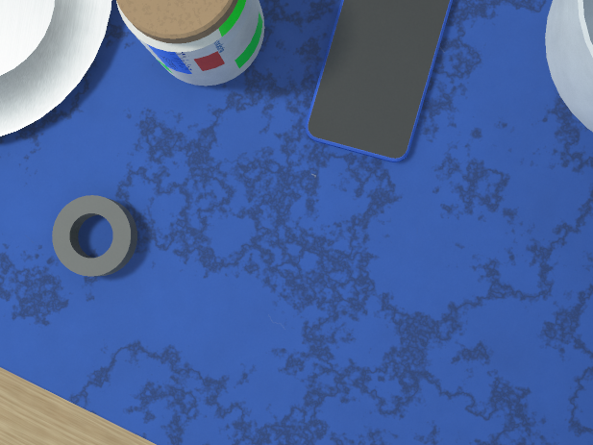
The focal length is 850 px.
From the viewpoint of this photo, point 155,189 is sixty-one centimetres away.
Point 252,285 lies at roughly sixty-one centimetres from the camera.
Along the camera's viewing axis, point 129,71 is sixty-two centimetres out.
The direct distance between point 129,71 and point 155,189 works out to nine centimetres.
